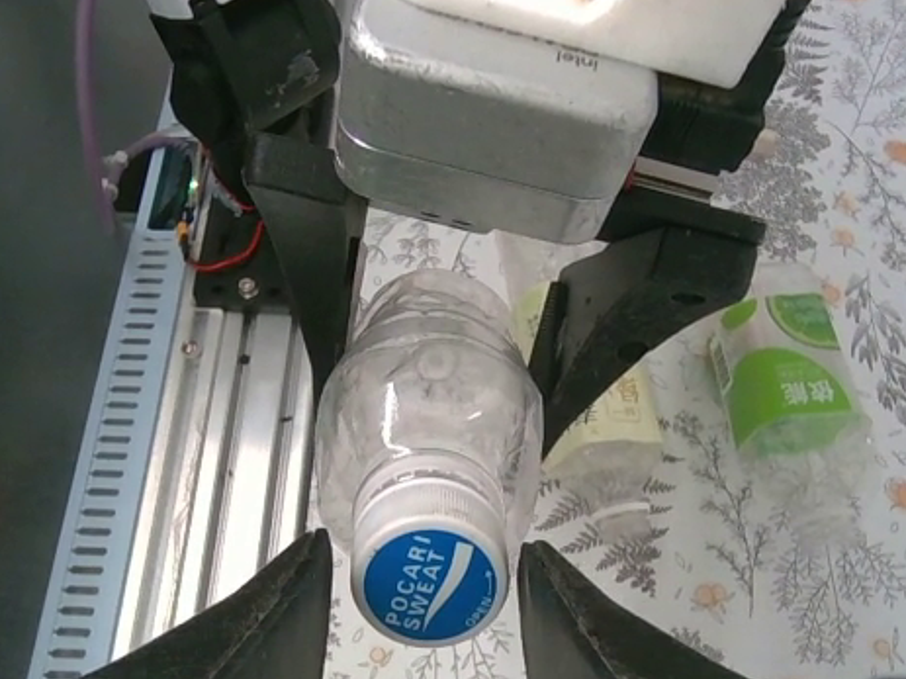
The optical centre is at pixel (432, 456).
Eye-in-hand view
Prompt: where is the bottle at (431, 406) relative to the camera? answer as x, y, z in m, using x right, y down, z forward.
Response: 0.000, -0.011, 0.169

